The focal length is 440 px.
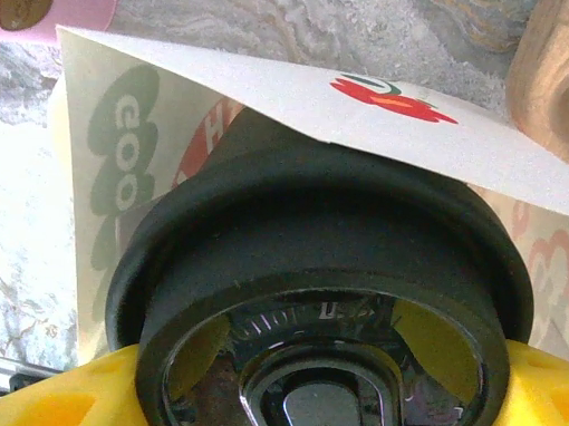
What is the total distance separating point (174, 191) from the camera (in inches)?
3.01

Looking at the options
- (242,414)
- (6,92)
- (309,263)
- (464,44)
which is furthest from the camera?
(6,92)

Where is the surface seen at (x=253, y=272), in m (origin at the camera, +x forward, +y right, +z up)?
(0.064, -0.004, -0.009)

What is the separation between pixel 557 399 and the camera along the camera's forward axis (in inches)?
2.61

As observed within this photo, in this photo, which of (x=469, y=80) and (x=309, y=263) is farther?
(x=469, y=80)

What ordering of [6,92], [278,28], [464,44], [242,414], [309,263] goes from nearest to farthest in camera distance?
[309,263] → [242,414] → [464,44] → [278,28] → [6,92]

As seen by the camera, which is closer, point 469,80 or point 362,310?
point 362,310

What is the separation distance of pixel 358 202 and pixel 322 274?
1.6 cm

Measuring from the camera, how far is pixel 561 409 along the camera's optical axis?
6.5 centimetres

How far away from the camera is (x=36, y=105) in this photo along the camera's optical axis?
17.14 inches

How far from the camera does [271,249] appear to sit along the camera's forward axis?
0.218ft

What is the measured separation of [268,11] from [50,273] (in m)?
0.366

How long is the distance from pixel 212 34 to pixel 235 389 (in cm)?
32.9

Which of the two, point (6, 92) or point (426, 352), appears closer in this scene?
point (426, 352)

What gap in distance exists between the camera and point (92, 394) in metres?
0.074

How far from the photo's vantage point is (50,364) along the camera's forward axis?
21.11 inches

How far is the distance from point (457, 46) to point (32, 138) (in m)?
0.405

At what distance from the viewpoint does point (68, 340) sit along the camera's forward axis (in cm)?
51.4

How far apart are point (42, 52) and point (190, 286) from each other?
0.435m

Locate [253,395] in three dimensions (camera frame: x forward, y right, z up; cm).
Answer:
(7.8, -0.5, -3.2)

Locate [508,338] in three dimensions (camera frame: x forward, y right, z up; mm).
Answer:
(89, 48, -27)

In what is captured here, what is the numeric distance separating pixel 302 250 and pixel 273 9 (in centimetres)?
31.2

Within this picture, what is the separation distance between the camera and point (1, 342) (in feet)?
1.827
